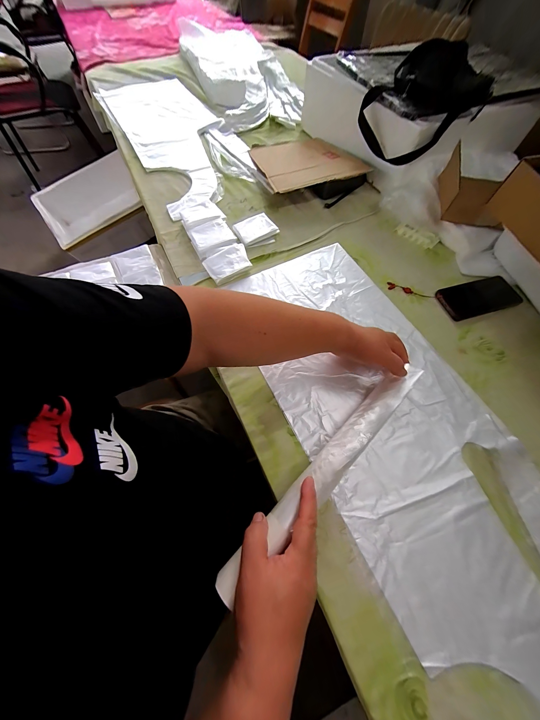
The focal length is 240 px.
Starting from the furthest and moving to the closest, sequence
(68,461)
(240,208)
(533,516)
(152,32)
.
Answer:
(152,32), (240,208), (533,516), (68,461)

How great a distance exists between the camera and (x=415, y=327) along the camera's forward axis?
1.547ft

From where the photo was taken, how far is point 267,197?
0.659 m

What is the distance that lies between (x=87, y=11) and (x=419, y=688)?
2739mm

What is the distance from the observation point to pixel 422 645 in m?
0.276

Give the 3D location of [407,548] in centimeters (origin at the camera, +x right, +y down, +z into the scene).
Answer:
(18.1, 24.8, 31.8)

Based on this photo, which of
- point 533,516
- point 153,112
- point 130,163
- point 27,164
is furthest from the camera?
point 27,164

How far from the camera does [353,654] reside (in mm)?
272

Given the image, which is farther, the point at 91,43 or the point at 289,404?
the point at 91,43

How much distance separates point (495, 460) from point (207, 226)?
2.281 ft

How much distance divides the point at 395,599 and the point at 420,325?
0.424 metres

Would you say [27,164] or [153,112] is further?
[27,164]

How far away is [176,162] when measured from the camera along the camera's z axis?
2.413 feet

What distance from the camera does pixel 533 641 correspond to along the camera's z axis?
278 mm

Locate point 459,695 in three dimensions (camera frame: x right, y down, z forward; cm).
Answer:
(20.6, 36.4, 26.2)

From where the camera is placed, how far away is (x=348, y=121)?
0.705m

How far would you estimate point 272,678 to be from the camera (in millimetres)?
197

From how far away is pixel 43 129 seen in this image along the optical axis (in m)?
1.749

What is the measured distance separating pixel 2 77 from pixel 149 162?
159.3 centimetres

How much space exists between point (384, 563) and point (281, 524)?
0.495ft

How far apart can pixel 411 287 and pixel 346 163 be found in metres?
0.381

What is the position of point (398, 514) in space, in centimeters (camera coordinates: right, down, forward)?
(17.8, 21.3, 33.5)
